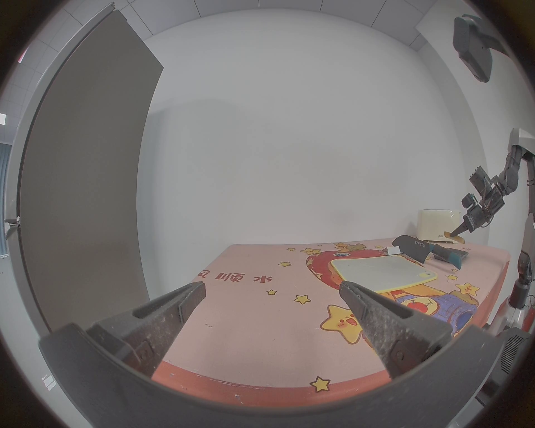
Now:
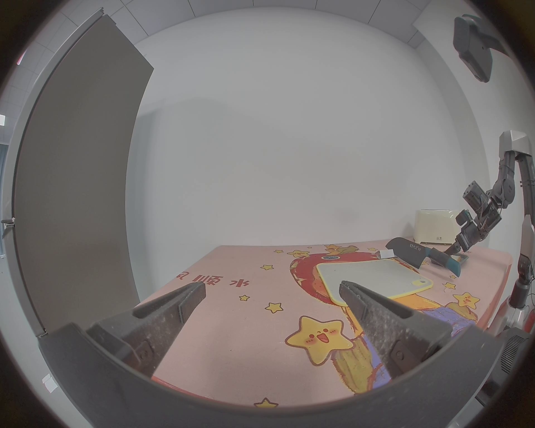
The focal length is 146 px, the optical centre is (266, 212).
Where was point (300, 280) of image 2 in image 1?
[319, 275]
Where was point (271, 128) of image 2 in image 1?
[282, 129]
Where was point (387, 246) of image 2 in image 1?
[393, 243]
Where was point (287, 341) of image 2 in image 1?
[322, 326]
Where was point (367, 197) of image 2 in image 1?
[373, 198]
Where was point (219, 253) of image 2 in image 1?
[233, 252]
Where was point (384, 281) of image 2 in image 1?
[394, 273]
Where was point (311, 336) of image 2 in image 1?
[341, 321]
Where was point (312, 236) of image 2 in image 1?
[321, 235]
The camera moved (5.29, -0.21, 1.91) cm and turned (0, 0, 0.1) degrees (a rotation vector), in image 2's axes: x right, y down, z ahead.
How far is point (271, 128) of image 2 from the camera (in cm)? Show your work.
Match in image 1: (282, 129)
Lens distortion: too large to triangulate
Depth by eye ≈ 62.5 cm
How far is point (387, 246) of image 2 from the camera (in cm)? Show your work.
Match in image 1: (393, 243)
Lens distortion: too large to triangulate
Depth by eye ≈ 41.6 cm
